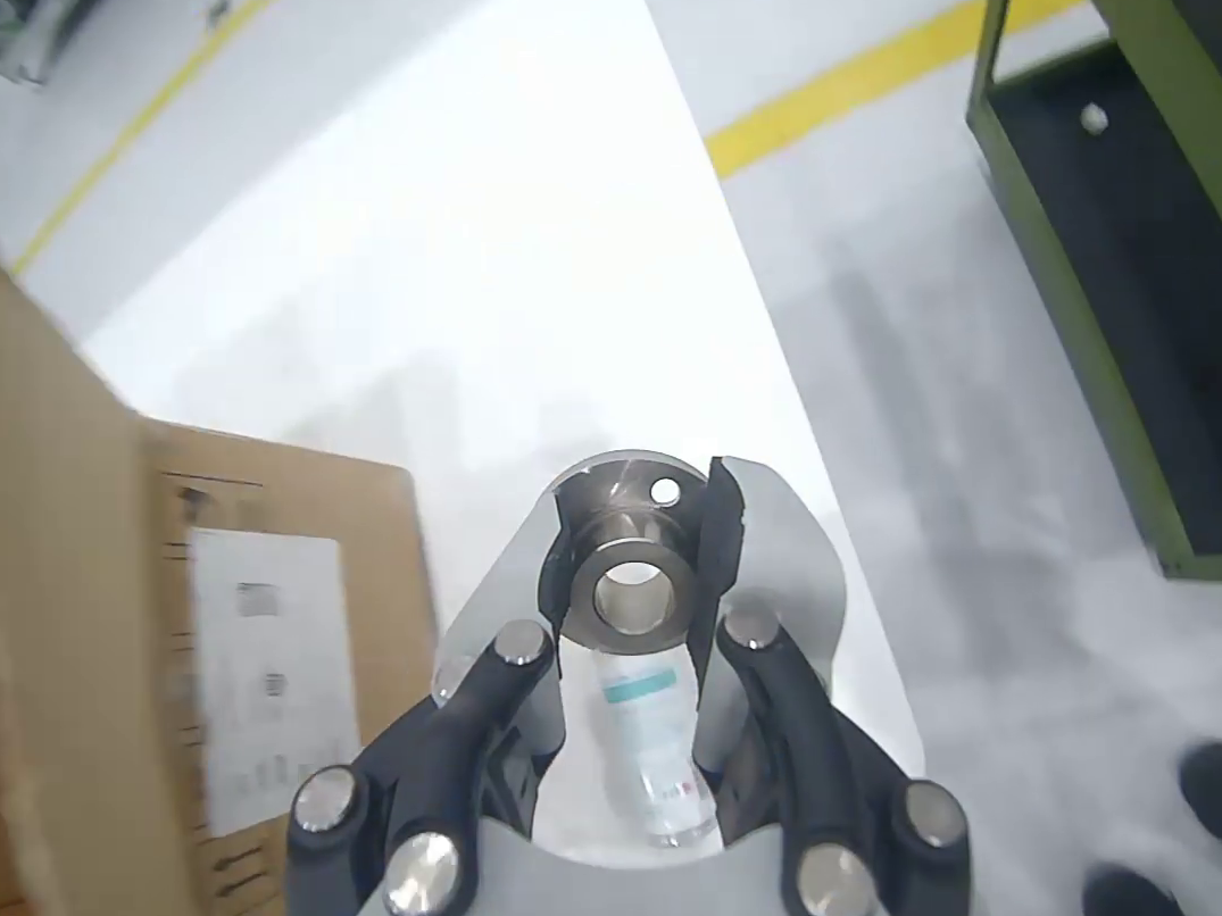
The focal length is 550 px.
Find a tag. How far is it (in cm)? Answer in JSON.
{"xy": [271, 630], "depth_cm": 25.3}
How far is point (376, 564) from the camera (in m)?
0.32
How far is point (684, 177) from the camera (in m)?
0.30
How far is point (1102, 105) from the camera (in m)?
0.65
